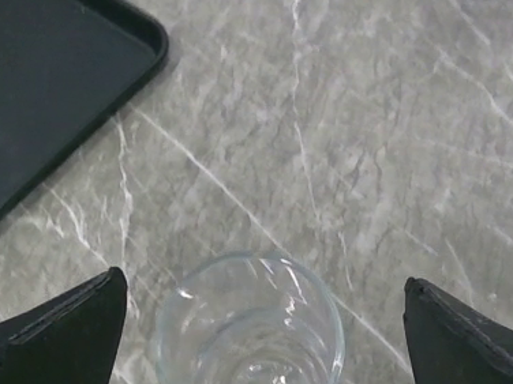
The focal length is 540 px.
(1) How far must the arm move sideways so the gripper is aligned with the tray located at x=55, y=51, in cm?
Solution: Left by 20.7 centimeters
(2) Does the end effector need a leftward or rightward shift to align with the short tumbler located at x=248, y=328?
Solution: Left
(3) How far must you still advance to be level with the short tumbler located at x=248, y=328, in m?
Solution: 0.101 meters
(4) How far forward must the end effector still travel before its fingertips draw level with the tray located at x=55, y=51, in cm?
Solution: 34.3 centimeters
